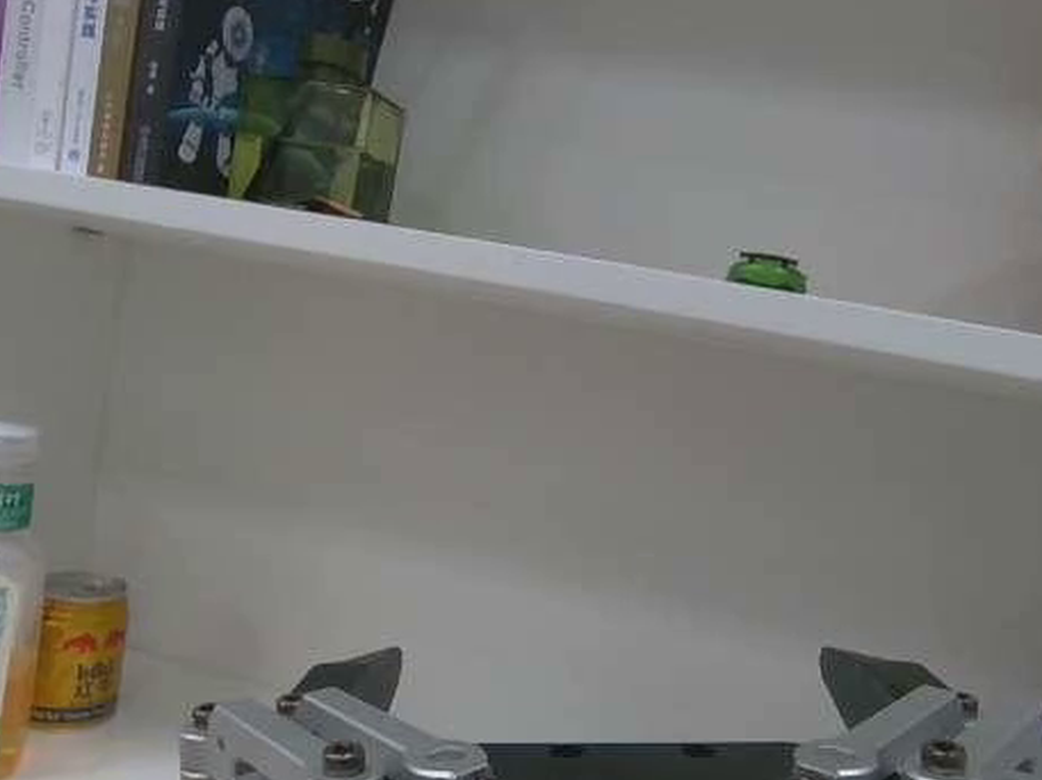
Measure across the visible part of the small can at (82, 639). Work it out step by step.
Physical span ≈ 9.7 cm
Endpoints: (73, 723), (90, 573)
Span in pixels = √((90 − 73)² + (723 − 573)²) = 151 px
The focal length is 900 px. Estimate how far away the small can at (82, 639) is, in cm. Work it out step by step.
Depth = focal length × physical span ÷ span in pixels = 900 × 9.7 ÷ 151 = 57.8 cm
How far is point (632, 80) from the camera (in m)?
0.613
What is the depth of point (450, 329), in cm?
65.5
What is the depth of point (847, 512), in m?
0.608
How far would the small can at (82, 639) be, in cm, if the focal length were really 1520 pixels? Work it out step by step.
Depth = focal length × physical span ÷ span in pixels = 1520 × 9.7 ÷ 151 = 97.6 cm
